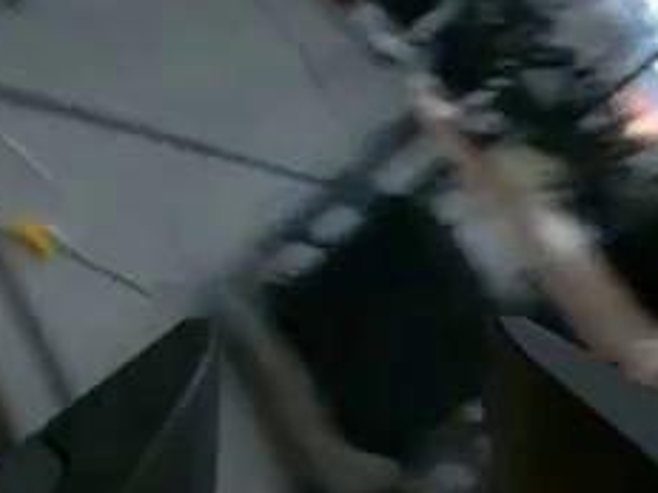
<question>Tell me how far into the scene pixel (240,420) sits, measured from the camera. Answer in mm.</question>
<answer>2460 millimetres.</answer>
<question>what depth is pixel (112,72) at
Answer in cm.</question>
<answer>328.4 centimetres.</answer>
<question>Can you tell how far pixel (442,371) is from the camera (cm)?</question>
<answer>244.1 centimetres.</answer>
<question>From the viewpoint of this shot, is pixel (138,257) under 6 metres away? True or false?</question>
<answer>True.</answer>
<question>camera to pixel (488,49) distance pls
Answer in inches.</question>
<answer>176.2 inches.</answer>
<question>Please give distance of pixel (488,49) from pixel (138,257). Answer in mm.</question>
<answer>2493 millimetres.</answer>
